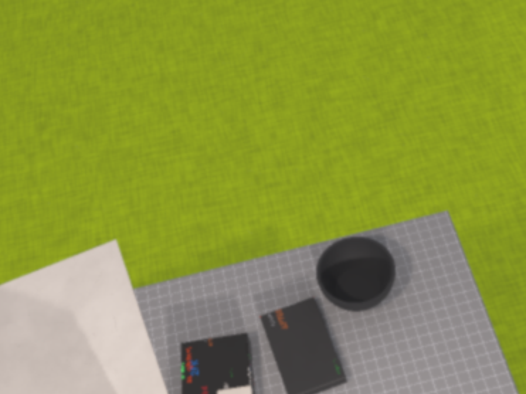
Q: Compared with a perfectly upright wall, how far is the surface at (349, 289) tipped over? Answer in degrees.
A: 90
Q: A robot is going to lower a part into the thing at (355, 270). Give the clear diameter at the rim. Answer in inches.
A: 3.0
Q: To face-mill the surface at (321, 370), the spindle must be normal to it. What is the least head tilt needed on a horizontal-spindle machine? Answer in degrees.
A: 90
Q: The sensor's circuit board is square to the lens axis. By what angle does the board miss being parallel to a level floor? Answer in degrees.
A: 37
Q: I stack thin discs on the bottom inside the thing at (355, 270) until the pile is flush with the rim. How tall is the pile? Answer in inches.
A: 1.4
